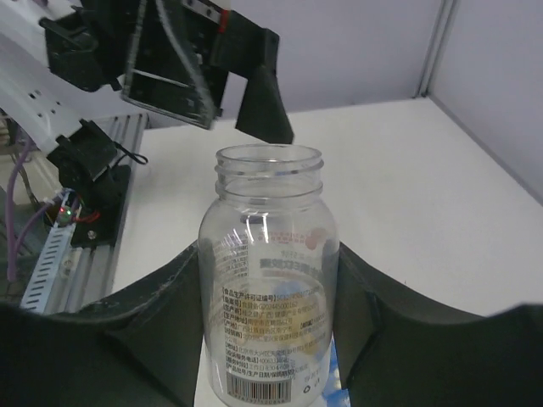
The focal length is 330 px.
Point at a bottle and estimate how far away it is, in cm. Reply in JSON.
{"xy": [268, 242], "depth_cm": 10.5}
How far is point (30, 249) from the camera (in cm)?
53.1
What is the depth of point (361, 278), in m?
0.10
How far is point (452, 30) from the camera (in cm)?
76.6
